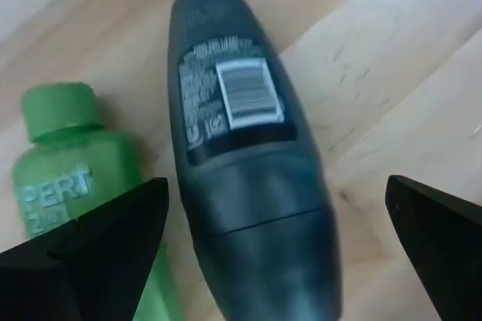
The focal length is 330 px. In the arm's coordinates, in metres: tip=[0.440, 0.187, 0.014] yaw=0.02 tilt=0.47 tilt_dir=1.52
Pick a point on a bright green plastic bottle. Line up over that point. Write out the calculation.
Bright green plastic bottle: pixel (66, 177)
Spot straight below the gripper: (284, 194)
Offset right in the picture ~ -0.066 m
Offset up in the picture ~ 0.006 m
Picture right, in the arm's axes = (cos(yaw), sin(yaw)) = (cos(0.02), sin(0.02)) = (1.000, 0.020)
Picture up, in the arm's axes = (-sin(yaw), cos(yaw)) = (-0.020, 1.000)
Move = offset right * picture right + offset up * picture up = -0.066 * (1.000, 0.020) + 0.006 * (-0.020, 1.000) = (-0.066, 0.005) m
Goal = tip + move = (0.440, 0.187) + (-0.066, 0.005) = (0.374, 0.192) m
Distance to move = sqrt((-0.066)**2 + 0.005**2) = 0.066 m
Already lined up (within 0.02 m)? 0.066 >= 0.02, so no
